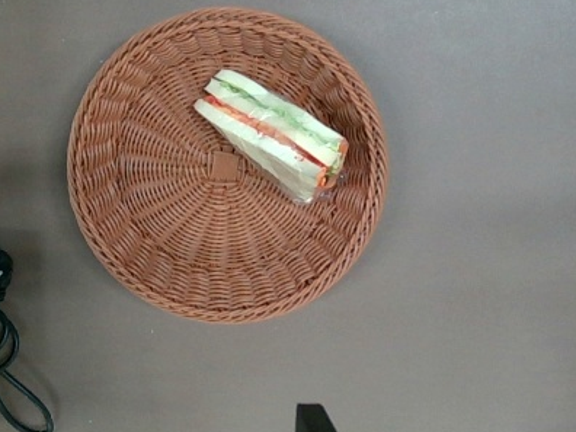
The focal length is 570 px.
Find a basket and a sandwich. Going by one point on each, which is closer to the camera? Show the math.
Basket: pixel (185, 221), depth ≈ 56.5 cm
Sandwich: pixel (272, 131), depth ≈ 46.0 cm
Compare the depths: 46.0 < 56.5
Closer: sandwich
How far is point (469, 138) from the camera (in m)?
0.55
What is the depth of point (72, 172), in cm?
52.0
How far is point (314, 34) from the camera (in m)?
0.48
